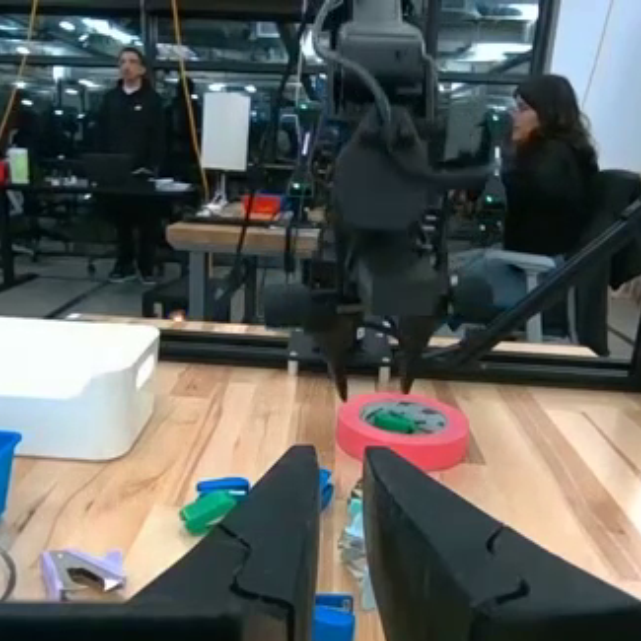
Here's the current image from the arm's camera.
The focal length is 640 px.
left or right from the gripper to the red-pink roll: right
fingertip advance needed to reach the red-pink roll (cm): 37.8
